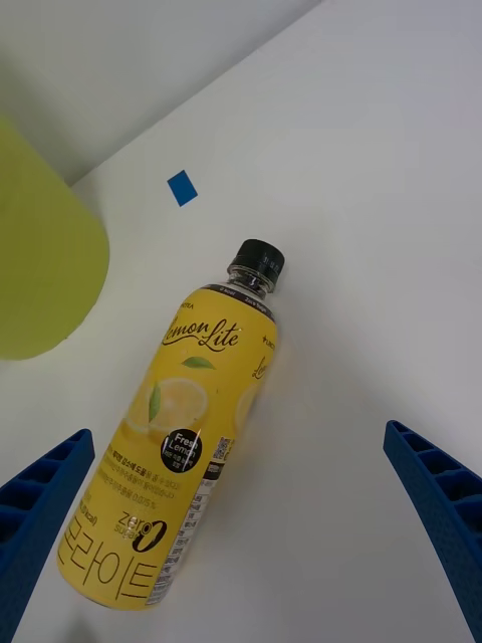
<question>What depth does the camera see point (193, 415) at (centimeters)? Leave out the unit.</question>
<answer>20.0</answer>
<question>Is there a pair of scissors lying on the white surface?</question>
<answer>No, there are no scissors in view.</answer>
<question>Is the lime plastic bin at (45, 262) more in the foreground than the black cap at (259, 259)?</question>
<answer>no</answer>
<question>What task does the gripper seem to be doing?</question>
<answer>It seems to be approaching the bottle lying on the white surface to pick it up.</answer>
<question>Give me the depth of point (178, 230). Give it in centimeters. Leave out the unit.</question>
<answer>33.4</answer>
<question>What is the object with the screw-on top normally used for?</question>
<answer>Holding a drink</answer>
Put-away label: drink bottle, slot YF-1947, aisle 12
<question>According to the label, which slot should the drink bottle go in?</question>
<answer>Slot YF-1947</answer>
